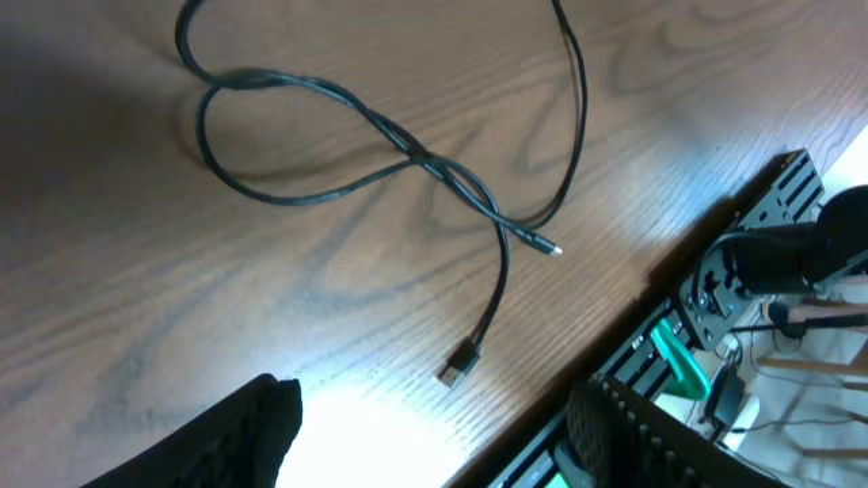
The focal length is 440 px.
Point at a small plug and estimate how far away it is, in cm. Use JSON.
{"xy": [463, 359], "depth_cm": 30.8}
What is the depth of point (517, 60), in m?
0.363
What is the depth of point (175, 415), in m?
0.235
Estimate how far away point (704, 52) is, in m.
0.478
